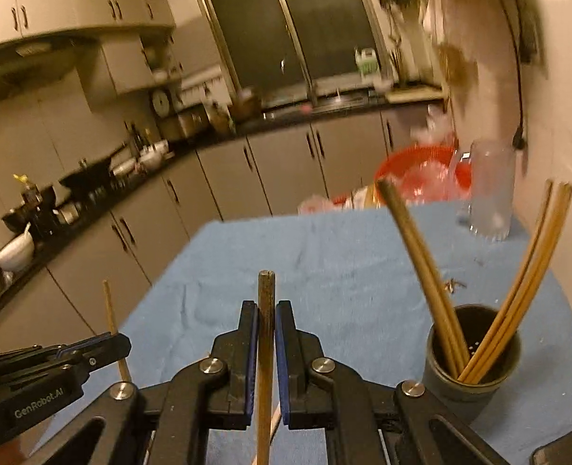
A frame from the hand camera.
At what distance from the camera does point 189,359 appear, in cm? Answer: Roughly 35.3cm from the viewpoint.
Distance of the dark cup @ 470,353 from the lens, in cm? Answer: It's about 21.2cm away.
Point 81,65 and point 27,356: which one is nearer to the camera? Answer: Point 27,356, by the look of it.
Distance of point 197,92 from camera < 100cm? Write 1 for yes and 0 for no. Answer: 0
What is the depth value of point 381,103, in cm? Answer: Its depth is about 127.2cm.
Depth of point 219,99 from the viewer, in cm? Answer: Point 219,99 sits about 198.9cm away.
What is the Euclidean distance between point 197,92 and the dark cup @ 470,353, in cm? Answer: Estimated: 230.4cm.
